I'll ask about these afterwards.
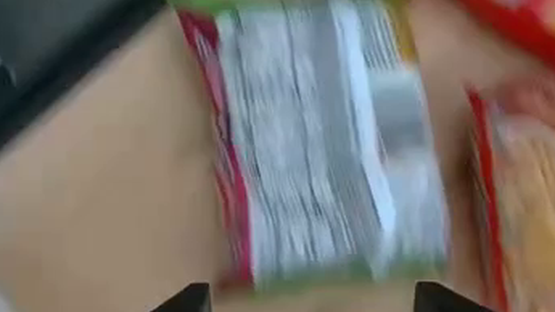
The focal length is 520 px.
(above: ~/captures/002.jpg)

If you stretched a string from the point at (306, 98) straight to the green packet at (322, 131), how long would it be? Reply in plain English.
I'd say 1.4 centimeters.
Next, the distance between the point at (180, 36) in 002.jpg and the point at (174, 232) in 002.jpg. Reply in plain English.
About 8.7 centimeters apart.
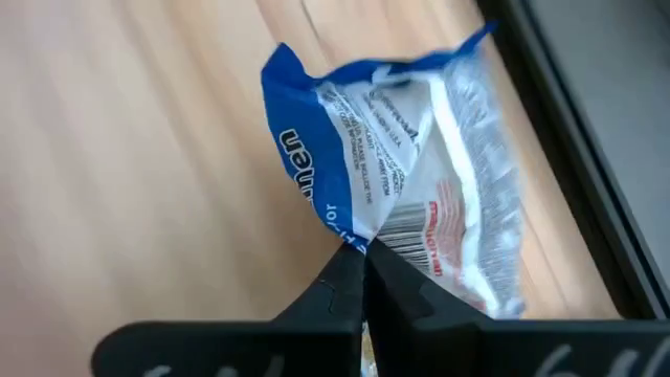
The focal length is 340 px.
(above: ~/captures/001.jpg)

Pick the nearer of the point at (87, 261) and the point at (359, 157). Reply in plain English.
The point at (359, 157) is the nearer one.
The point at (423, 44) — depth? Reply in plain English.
Close to 19.2 centimeters.
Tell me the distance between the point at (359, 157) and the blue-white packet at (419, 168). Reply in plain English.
About 2.3 centimeters, straight-line.
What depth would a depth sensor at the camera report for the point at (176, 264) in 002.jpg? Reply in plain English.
Approximately 22.4 centimeters.
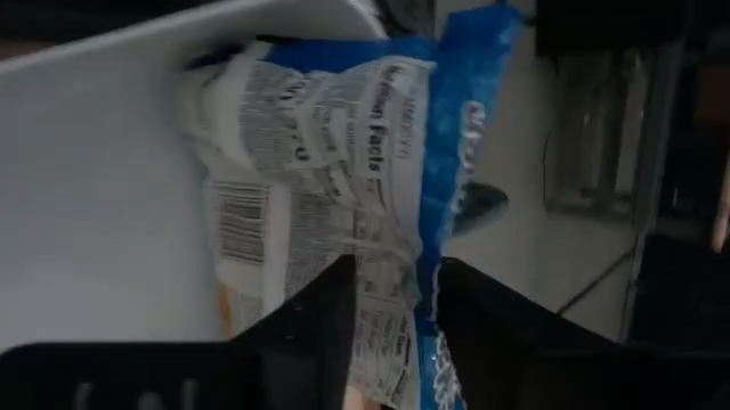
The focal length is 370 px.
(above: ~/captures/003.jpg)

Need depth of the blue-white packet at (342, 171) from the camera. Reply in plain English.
Depth: 10.7 centimeters.
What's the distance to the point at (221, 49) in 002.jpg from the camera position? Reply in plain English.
It's about 21.2 centimeters away.
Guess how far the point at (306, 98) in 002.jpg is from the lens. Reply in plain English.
It's about 21.3 centimeters away.
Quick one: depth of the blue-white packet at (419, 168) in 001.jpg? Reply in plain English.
Roughly 11.1 centimeters.
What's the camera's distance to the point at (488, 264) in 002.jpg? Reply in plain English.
Roughly 24.7 centimeters.
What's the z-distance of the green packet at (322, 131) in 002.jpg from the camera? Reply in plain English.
About 21.2 centimeters.
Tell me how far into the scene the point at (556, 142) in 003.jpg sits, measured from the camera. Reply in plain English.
209.0 centimeters, roughly.
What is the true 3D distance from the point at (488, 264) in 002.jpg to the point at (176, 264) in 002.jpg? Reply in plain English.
It comes to 14.8 centimeters.
